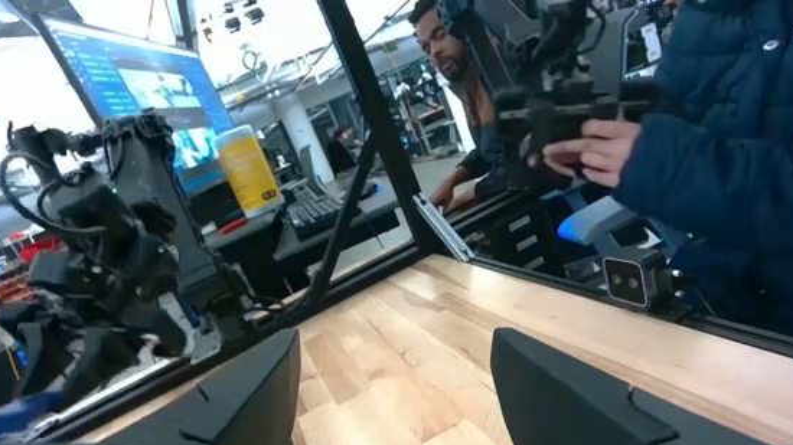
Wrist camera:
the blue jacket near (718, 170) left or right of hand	right
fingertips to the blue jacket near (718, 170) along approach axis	310 mm
